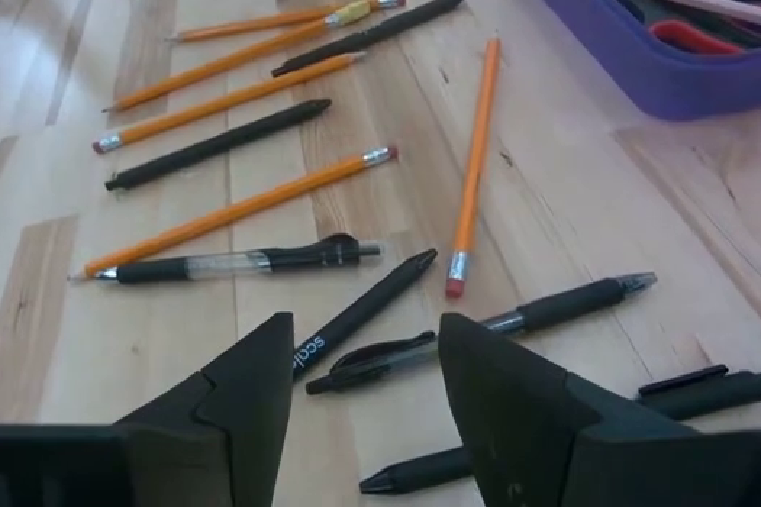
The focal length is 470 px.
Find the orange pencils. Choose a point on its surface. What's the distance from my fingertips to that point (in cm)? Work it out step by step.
Where the fingertips would meet: at (369, 329), depth ≈ 10.9 cm
Orange pencils: at (238, 210), depth ≈ 24.7 cm
Forward = object depth − fingertip depth = 24.7 − 10.9 = 13.8 cm
Right of the fingertips ≈ -5.5 cm
Down from the fingertips ≈ -3.9 cm
Distance = √(forward² + right² + down²) = √(13.8² + (-5.5)² + (-3.9)²) = 15.4 cm
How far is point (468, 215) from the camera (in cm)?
21.5
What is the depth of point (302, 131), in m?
0.28
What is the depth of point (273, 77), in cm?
31.6
